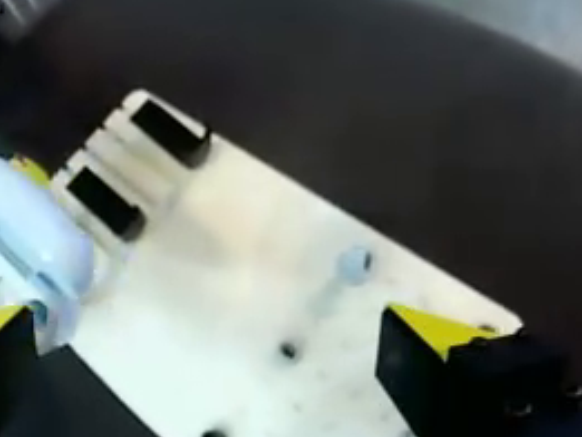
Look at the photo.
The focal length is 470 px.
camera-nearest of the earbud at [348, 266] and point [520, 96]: The earbud at [348, 266]
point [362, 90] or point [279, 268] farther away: Point [362, 90]
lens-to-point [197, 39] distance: 34 cm
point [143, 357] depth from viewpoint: 25 cm
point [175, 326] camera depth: 25 cm
